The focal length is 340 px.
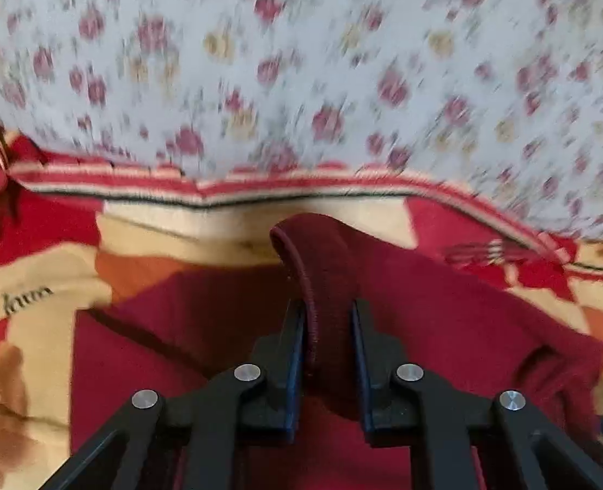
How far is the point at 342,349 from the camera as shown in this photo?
11.3cm

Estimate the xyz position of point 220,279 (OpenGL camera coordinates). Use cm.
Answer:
(-5.4, -2.4, -22.0)

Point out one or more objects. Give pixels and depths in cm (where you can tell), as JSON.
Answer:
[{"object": "dark red garment", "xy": [467, 324]}, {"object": "floral white bedsheet", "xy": [330, 19], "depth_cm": 20.3}]

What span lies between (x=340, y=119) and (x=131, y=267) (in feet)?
0.643

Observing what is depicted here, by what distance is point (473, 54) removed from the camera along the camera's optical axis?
22.0cm

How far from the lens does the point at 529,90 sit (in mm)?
237

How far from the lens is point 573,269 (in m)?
0.334

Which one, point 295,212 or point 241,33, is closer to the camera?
point 241,33

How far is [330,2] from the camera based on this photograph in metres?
0.196

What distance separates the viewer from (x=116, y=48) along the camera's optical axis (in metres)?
0.201

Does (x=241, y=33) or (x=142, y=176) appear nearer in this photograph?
(x=241, y=33)

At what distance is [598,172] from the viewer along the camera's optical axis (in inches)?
11.39

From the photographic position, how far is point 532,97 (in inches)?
9.51

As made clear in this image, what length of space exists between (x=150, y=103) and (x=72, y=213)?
11.2 cm

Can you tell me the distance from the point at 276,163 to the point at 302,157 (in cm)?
2.2

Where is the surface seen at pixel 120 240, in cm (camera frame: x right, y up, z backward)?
(-14.3, 0.1, -23.7)

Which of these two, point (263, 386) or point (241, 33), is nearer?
point (263, 386)

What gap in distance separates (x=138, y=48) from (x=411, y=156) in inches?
9.51
